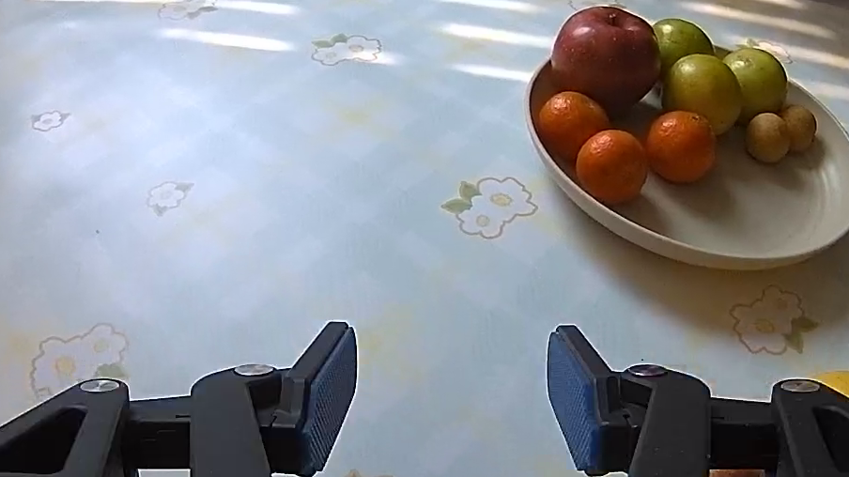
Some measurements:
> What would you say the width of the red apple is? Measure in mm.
59
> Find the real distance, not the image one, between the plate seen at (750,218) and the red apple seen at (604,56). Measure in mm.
115
